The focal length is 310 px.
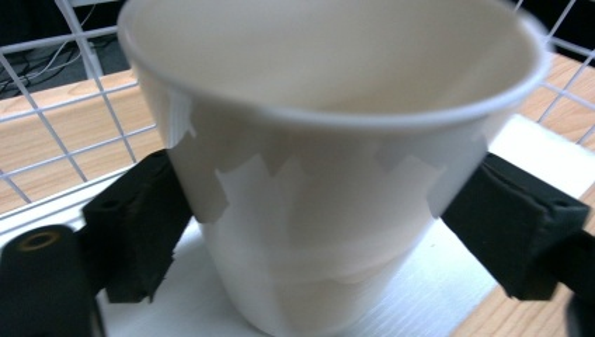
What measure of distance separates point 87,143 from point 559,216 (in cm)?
23.6

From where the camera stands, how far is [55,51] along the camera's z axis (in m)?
1.586

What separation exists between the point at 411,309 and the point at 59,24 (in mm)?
1939

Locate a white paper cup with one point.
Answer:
(330, 174)

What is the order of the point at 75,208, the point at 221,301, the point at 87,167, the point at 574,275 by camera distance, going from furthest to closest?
1. the point at 87,167
2. the point at 75,208
3. the point at 221,301
4. the point at 574,275

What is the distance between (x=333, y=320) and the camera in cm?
9.0

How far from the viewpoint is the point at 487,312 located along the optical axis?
0.445 ft

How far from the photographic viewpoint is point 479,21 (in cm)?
6.6

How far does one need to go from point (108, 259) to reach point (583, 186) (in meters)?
0.227

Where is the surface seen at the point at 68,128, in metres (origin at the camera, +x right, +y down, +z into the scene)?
(-0.158, -0.028, 0.208)

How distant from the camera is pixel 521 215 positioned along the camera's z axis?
0.214 feet

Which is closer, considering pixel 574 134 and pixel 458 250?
pixel 458 250

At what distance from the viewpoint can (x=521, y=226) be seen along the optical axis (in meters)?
0.065

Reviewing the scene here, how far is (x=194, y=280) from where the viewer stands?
0.408 ft

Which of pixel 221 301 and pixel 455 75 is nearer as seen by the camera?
pixel 455 75

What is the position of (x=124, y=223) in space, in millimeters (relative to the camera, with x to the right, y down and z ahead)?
(-35, 11, 61)

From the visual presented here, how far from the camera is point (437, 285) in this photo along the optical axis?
127 millimetres

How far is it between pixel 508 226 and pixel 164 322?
11.6 cm
